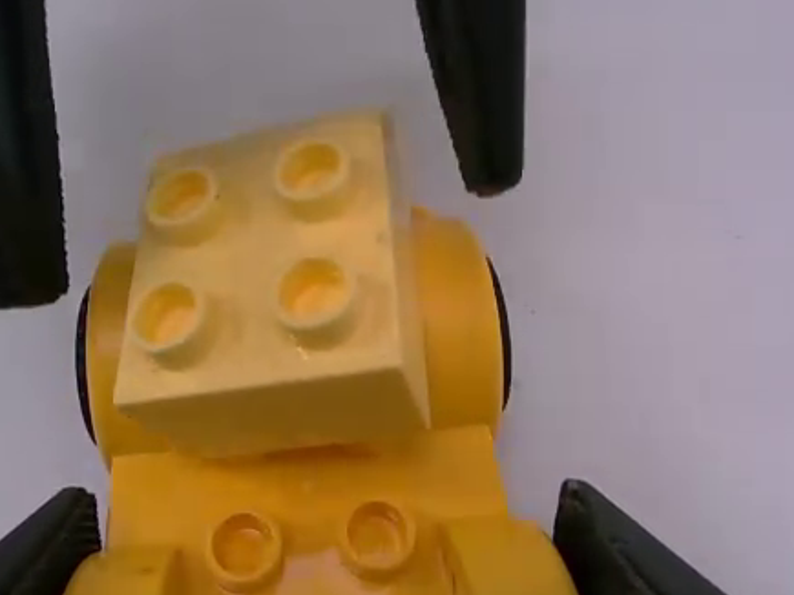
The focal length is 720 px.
Measured from the fingertips in the gripper frame, the block @ (274,334) lies 0.6 cm to the left, 3.2 cm up and 0.4 cm back.
